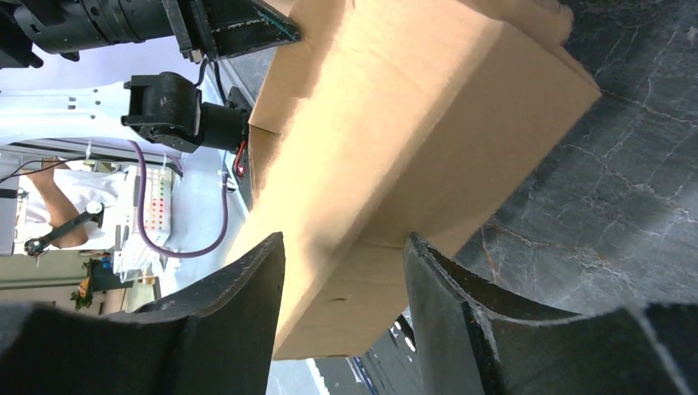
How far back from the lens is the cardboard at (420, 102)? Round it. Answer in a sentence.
I'd estimate 12 centimetres.
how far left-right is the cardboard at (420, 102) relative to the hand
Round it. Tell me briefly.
3 centimetres to the right.
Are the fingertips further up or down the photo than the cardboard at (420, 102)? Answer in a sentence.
In the photo, the fingertips appear further down.
